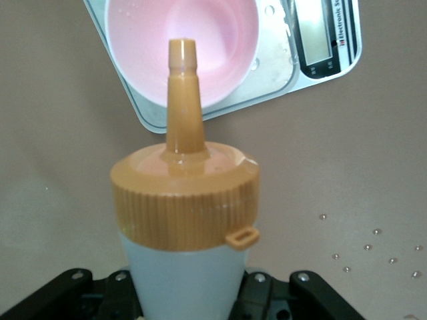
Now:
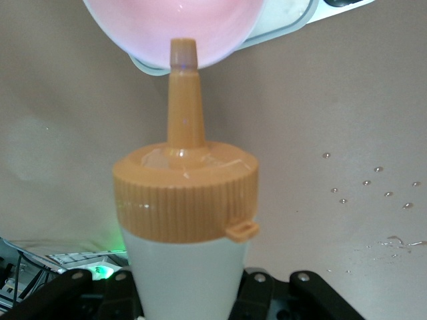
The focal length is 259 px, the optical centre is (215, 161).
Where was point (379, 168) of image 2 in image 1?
[377, 230]
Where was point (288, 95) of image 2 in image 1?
[280, 155]
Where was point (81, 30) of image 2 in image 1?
[95, 97]
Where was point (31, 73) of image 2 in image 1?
[43, 135]
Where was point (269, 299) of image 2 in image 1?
on the gripper
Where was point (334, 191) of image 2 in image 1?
[336, 258]
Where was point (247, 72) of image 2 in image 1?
[242, 134]
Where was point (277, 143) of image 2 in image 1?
[273, 203]
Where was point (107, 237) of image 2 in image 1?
hidden
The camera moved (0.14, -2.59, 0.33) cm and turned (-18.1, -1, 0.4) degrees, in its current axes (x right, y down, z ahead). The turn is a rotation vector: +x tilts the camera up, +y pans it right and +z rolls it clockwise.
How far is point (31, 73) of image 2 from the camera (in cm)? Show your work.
In image 1: (43, 135)
Lens distortion: small
Corrected for the turn = (43, 135) rotated by (18.1, 1, -0.4) degrees = (35, 49)
Parallax in y = 49 − 73 = -24 px
Pixels from centre = 49 − 161 = -112 px
Depth = (focal length × move down − pixels from centre × move ahead) ÷ parallax = (259 × (-2.59) − (-112) × 0.33) ÷ (-24) = (-670.81 − (-36.96)) ÷ (-24) = -633.85 ÷ (-24) = 26.4 cm
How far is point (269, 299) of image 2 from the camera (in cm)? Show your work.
In image 1: it moves with the camera, so can't triangulate
Depth by eye ≈ 10.3 cm
